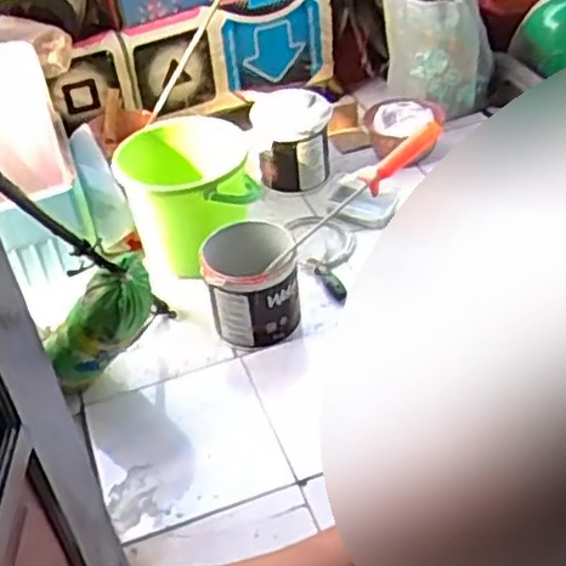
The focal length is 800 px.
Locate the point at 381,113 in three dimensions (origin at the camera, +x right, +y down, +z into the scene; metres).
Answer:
(0.238, -0.408, 1.924)

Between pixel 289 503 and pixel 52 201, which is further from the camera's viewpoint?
pixel 52 201

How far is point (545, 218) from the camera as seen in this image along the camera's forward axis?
169.8 centimetres

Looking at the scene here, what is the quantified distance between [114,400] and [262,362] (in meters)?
0.271

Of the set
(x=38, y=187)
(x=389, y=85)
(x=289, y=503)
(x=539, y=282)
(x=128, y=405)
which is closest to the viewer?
(x=289, y=503)

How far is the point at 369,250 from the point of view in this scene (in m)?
1.721

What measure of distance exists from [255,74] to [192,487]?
1.121m

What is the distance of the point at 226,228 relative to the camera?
1.459 m

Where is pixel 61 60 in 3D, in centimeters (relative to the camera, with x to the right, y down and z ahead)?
(-47.2, -47.5, 167.8)

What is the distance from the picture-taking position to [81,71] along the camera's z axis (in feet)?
5.639

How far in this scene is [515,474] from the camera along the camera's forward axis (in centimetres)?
162.7

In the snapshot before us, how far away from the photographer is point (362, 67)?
6.787 ft

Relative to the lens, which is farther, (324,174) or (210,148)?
(324,174)

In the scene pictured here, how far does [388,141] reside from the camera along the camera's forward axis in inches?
76.11

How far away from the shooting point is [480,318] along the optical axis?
67.01 inches

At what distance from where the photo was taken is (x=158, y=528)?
3.837ft

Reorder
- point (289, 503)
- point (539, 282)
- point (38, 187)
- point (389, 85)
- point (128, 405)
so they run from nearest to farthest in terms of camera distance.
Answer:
point (289, 503) → point (128, 405) → point (38, 187) → point (539, 282) → point (389, 85)

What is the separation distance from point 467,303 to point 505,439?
0.955 ft

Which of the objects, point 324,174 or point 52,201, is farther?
point 324,174

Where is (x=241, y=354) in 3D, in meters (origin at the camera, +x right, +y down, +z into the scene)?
(-0.076, 0.128, 1.435)

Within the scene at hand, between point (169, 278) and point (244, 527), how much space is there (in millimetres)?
571

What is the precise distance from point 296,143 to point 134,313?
68.8cm

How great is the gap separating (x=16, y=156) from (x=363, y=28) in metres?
0.968
